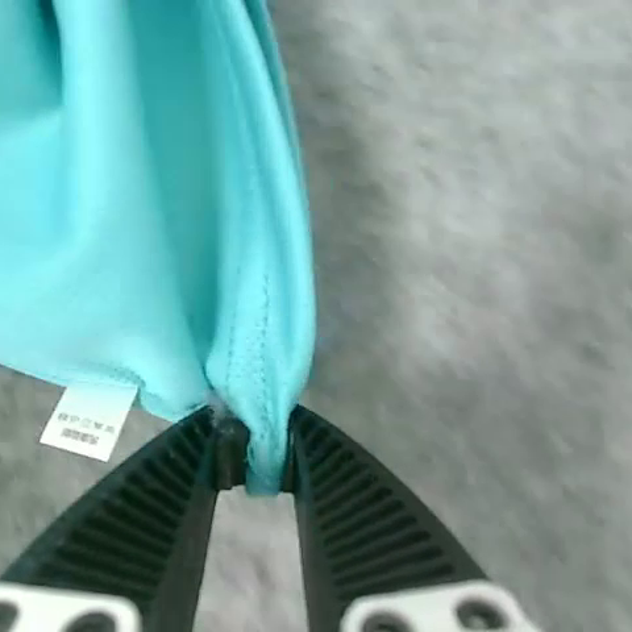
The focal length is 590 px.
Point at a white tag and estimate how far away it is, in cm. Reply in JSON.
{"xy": [88, 424], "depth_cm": 15.5}
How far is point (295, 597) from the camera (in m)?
0.17
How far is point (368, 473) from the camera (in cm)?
10.6
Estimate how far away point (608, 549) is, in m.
0.18
